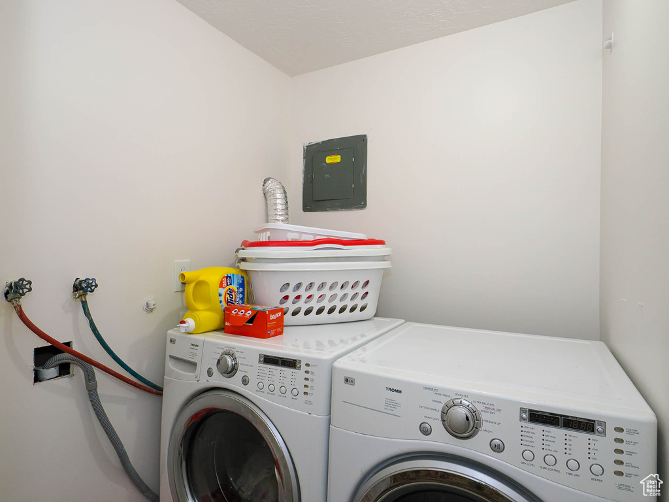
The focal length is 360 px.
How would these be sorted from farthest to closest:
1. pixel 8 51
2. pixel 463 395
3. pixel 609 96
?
pixel 609 96, pixel 8 51, pixel 463 395

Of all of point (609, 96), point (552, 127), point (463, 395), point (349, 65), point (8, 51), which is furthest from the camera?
point (349, 65)

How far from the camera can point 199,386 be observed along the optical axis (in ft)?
3.80

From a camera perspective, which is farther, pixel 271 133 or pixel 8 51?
pixel 271 133

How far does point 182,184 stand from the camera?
4.91ft

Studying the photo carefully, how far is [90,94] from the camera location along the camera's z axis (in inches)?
47.1

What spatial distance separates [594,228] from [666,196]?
78 cm

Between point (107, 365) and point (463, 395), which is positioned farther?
point (107, 365)

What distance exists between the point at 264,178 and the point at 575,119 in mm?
1416

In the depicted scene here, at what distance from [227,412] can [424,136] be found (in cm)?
142

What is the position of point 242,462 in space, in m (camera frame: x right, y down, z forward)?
(-0.30, 0.70, 1.20)

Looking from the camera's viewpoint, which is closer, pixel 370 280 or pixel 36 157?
pixel 36 157

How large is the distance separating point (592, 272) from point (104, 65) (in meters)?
1.91

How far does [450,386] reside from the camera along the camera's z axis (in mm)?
806

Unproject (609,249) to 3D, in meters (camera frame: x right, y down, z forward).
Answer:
(0.91, -0.01, 1.20)

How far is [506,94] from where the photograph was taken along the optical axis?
154 cm

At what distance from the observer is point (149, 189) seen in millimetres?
1375

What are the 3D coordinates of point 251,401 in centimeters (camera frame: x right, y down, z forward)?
(-24, 44, 106)

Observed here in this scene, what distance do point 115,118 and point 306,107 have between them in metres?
1.07

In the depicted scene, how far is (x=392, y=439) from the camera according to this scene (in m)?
0.84

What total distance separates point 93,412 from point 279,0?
1.65m

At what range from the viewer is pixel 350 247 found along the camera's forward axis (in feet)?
4.62

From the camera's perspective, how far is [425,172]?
171cm
